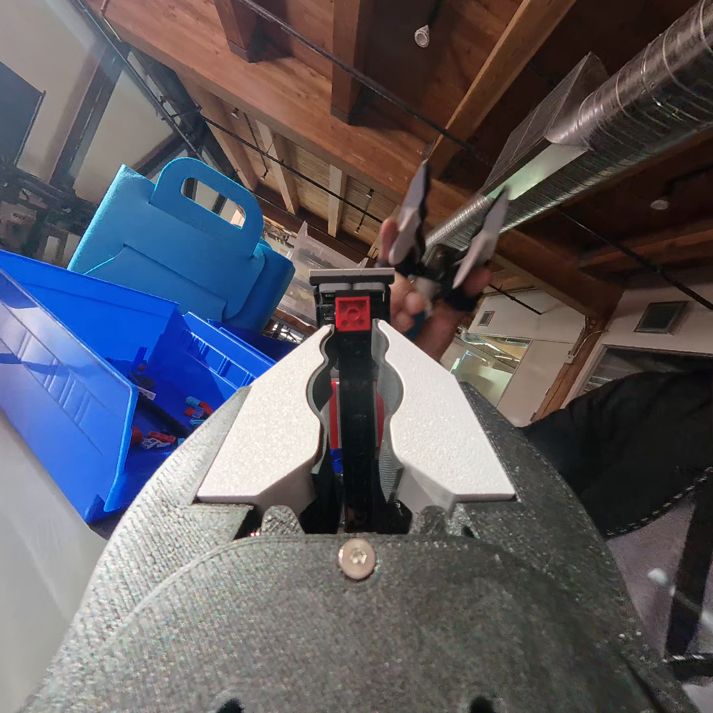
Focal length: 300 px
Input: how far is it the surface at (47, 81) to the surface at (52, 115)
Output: ~0.30 m
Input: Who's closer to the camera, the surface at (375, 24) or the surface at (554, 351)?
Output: The surface at (375, 24)
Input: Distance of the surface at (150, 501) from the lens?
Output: ~0.06 m
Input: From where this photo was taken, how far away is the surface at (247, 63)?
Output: ~3.35 m
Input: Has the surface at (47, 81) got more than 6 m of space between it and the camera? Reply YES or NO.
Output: NO
